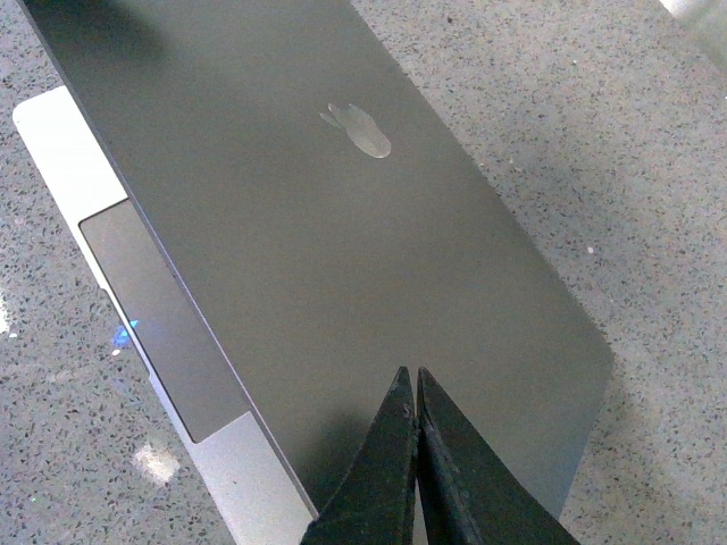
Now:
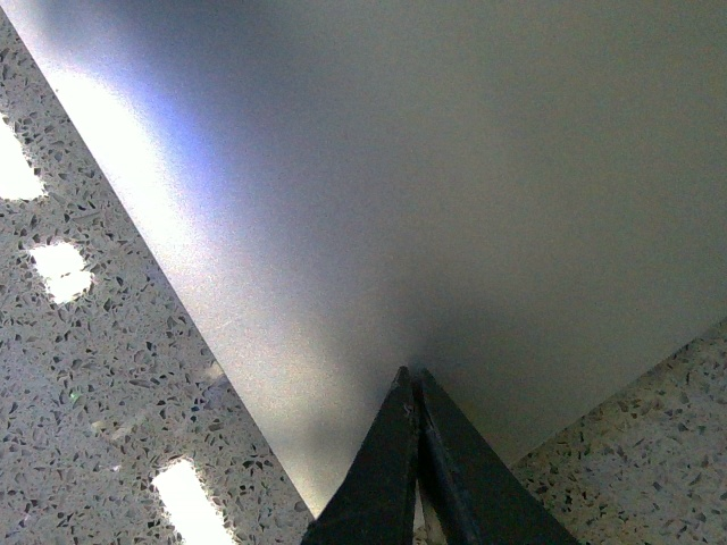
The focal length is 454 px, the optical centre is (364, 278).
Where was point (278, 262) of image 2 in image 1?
[246, 441]
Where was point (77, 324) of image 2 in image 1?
[123, 471]
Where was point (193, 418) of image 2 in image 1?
[190, 528]
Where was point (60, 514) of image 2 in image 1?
out of view
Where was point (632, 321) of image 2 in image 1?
hidden
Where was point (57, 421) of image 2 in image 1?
[105, 532]
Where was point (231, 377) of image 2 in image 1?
[215, 504]
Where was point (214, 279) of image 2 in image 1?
[209, 448]
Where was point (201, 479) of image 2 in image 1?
out of view
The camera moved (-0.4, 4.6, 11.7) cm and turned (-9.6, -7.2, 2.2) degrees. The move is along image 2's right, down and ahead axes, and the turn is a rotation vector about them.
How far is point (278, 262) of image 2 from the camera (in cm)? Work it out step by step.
Same point in image 1: (246, 441)
Lens distortion: small
Corrected for the turn = (246, 441) rotated by (9.6, 7.2, -2.2) degrees = (314, 360)
Disparity in y = 360 − 262 = 98 px
Pixels from centre = 360 − 278 = 82 px
Depth = (focal length × move down − pixels from centre × move ahead) ÷ disparity = (454 × 4.6 − 82 × 11.7) ÷ 98 = (2088.4 − 959.4) ÷ 98 = 1129 ÷ 98 = 11.5 cm
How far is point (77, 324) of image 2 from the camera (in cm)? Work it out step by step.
Same point in image 1: (123, 471)
Lens distortion: small
Corrected for the turn = (123, 471) rotated by (9.6, 7.2, -2.2) degrees = (208, 386)
Disparity in x = 208 − 77 = 131 px
Pixels from centre = 208 − 364 = -156 px
Depth = (focal length × move right − pixels from centre × move ahead) ÷ disparity = (454 × (-0.4) − (-156) × 11.7) ÷ 131 = (-181.6 − (-1825.2)) ÷ 131 = 1643.6 ÷ 131 = 12.5 cm
